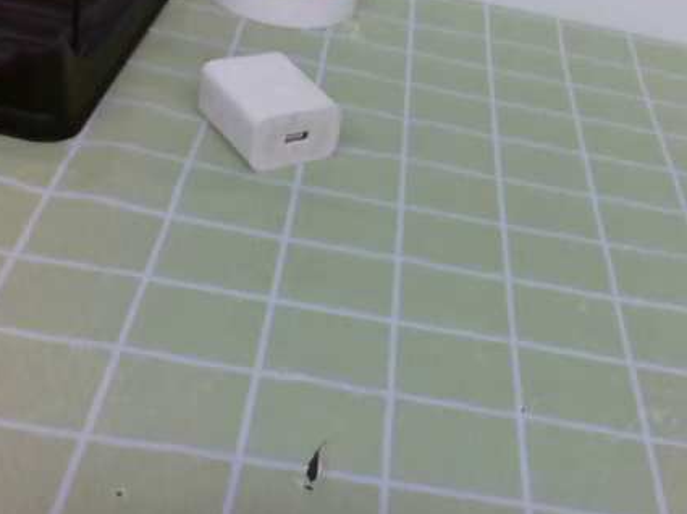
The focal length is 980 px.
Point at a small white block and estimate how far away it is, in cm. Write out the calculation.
Position in the image: (259, 101)
Endpoints: (218, 60), (318, 159)
Size in pixels = sqrt((318 - 218)^2 + (159 - 60)^2) = 141 px
Actual size: about 6.5 cm
Distance from the camera = focal length * actual size / size in pixels = 980 * 6.5 / 141 = 45.2 cm
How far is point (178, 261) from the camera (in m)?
0.387
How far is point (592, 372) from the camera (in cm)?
39.5
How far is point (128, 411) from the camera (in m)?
0.326
